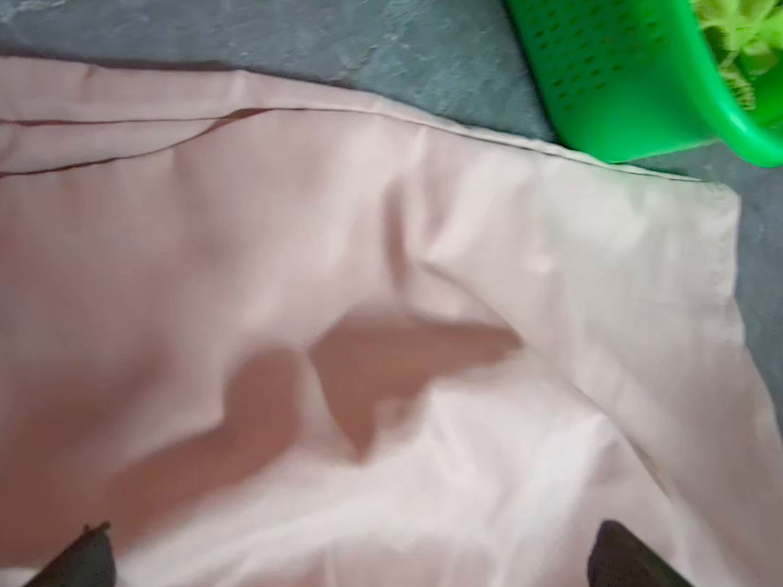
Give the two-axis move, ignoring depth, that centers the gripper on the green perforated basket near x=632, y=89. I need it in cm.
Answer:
right: 14.4 / up: 5.7
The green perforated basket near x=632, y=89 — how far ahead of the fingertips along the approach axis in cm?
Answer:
19.2
